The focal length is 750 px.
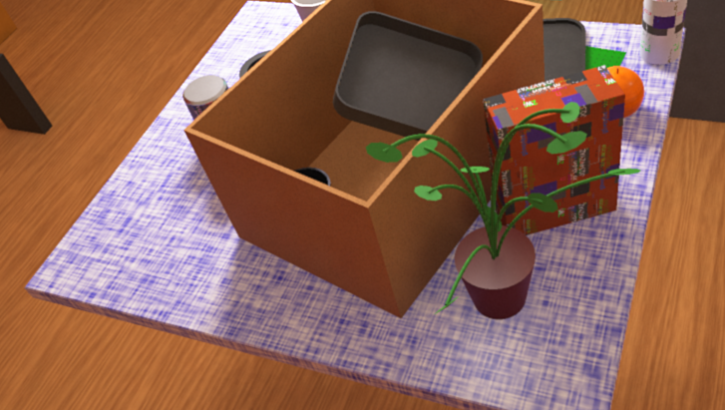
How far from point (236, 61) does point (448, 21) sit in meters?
0.490

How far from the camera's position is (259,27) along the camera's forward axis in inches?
59.08

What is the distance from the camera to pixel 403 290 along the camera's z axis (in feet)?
3.114

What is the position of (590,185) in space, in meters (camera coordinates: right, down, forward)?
(0.298, -0.026, 0.970)

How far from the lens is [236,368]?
194.9 cm

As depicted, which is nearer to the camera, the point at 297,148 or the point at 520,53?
the point at 520,53

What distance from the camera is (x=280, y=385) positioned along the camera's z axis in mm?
1888

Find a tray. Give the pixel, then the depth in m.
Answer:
[402, 74], 1.061 m

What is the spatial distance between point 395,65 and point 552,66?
1.052 feet

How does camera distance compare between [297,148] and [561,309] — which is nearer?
[561,309]

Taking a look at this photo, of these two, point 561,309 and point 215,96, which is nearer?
point 561,309

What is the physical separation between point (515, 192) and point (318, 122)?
0.365 meters

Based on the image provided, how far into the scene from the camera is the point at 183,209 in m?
1.194

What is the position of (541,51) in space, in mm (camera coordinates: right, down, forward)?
(249, -214, 1041)

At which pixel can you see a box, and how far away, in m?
(561, 169), 0.938 m

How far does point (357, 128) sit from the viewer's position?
1.234 metres

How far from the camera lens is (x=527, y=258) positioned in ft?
2.914

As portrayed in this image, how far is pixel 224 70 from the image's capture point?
1426mm

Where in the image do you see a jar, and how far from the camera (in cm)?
(663, 18), 112.3 cm

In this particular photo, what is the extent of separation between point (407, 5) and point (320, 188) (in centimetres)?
42.7
